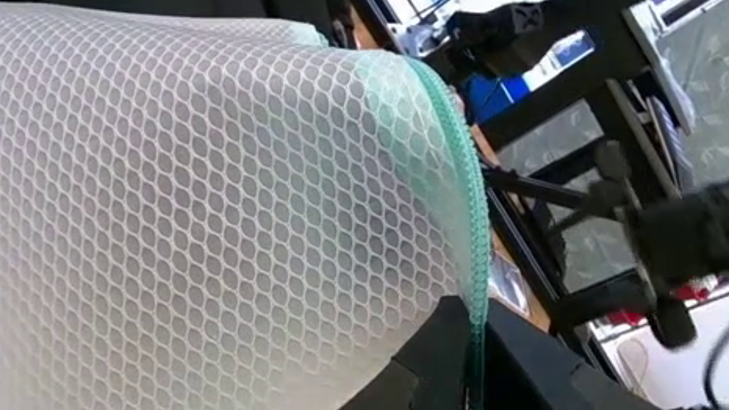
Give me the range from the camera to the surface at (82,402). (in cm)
Estimated at 13.9 cm.
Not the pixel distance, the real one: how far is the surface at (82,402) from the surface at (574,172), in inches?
Approximately 51.5 in.
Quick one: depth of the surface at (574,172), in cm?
128.1 cm, roughly.
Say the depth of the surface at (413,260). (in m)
That's 0.120 m.
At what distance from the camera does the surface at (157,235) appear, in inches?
Depth: 5.3 in.
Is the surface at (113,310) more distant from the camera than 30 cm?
no
